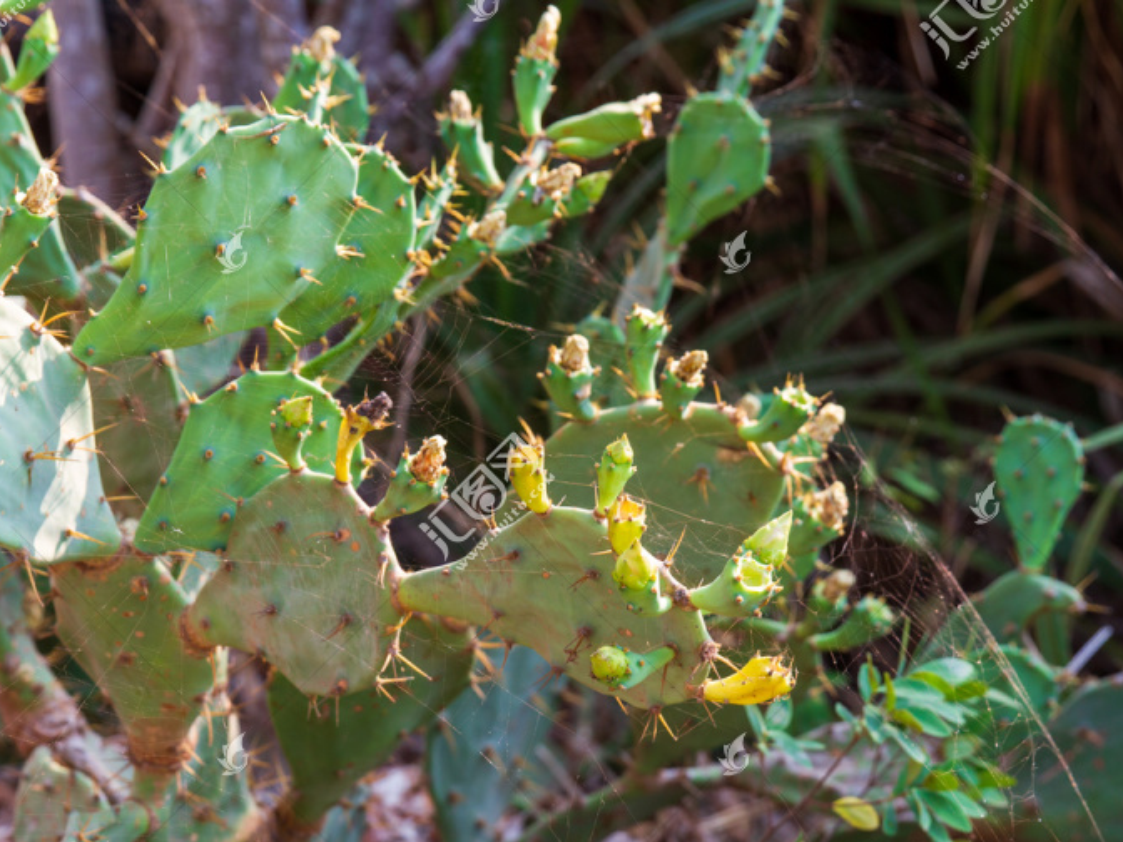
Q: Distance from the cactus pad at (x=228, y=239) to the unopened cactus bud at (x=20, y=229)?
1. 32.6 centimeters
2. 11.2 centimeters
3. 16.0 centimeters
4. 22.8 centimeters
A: 2
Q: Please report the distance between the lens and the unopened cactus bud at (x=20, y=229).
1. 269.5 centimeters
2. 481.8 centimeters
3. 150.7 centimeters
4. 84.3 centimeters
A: 4
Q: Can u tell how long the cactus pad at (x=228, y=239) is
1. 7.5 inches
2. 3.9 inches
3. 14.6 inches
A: 1
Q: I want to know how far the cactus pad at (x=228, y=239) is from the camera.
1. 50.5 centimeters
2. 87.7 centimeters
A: 2
